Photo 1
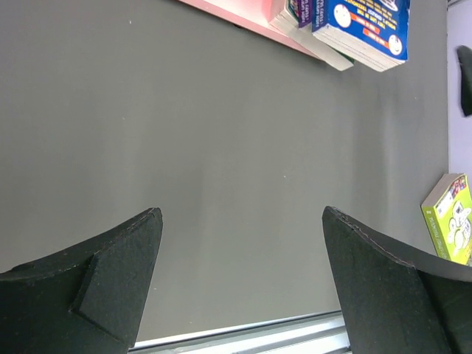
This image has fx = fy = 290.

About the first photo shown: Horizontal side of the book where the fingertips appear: left
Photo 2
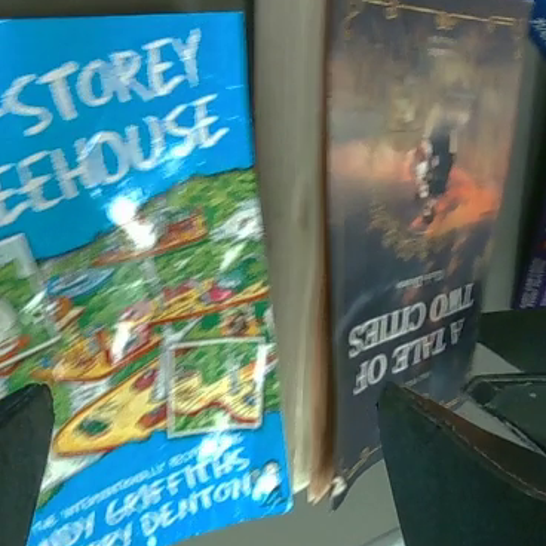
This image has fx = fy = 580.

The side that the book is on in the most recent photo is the left.
